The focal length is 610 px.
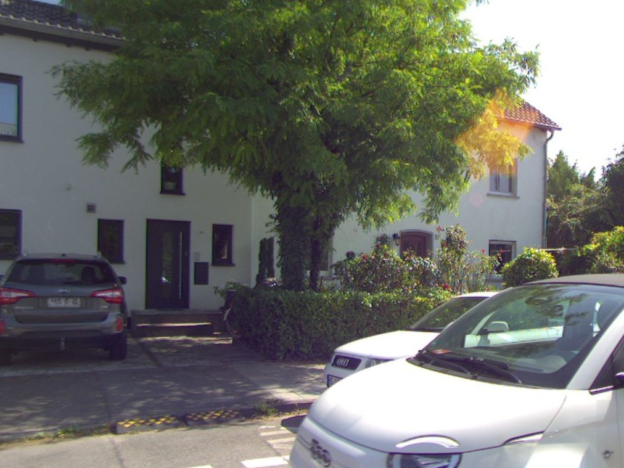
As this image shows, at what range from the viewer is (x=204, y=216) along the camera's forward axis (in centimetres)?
1606

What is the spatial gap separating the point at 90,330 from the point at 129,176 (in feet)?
18.5

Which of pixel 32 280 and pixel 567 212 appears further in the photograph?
pixel 567 212

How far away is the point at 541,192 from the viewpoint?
2025 centimetres

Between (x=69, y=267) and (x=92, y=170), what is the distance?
19.5ft

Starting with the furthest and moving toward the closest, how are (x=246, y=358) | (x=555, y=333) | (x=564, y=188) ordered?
(x=564, y=188)
(x=246, y=358)
(x=555, y=333)

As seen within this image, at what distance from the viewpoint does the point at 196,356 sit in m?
9.55

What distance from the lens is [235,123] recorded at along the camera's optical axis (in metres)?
10.1

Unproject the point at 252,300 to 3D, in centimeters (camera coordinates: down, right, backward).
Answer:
(115, -103, -1110)

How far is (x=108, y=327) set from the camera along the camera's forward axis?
34.3ft

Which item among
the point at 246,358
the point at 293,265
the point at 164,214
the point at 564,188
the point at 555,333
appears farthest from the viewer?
the point at 564,188

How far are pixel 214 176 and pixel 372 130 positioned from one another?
6.38 meters

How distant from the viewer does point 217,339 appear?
1131 centimetres

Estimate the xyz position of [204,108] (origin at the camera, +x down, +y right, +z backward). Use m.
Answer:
(-1.79, -1.56, -9.64)

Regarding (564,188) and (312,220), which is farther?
(564,188)

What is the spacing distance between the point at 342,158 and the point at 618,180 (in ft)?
45.5

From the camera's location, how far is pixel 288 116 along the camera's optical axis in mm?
10214

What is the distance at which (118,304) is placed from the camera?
1014 cm

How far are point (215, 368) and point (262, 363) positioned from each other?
2.53 feet

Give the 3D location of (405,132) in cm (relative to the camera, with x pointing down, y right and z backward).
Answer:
(-139, 134, -863)

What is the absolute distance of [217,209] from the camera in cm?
1621

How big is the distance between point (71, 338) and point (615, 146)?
1754 centimetres

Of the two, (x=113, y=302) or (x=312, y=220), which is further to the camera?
(x=312, y=220)
